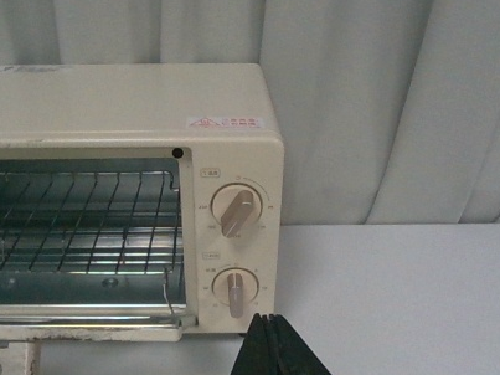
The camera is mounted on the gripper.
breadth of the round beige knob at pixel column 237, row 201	3.5 cm
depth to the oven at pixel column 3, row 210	54.4 cm
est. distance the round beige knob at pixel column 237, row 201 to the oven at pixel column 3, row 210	31.7 cm
